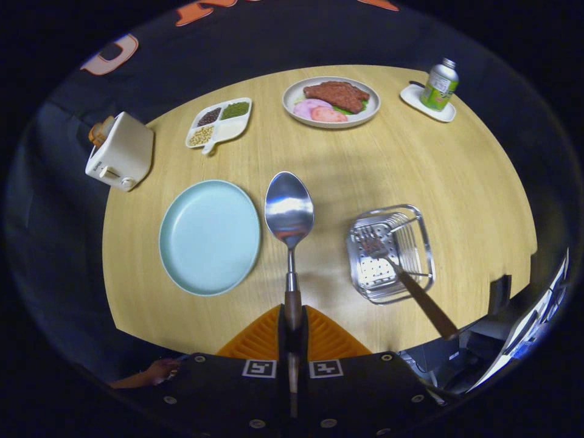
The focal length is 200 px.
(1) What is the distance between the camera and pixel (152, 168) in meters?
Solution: 0.409 m
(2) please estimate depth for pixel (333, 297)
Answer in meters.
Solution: 0.255 m
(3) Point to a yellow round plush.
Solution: not visible
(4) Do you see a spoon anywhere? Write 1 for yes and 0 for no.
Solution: 1
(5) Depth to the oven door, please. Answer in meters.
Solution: no oven door in view
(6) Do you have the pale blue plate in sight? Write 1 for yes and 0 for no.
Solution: 1
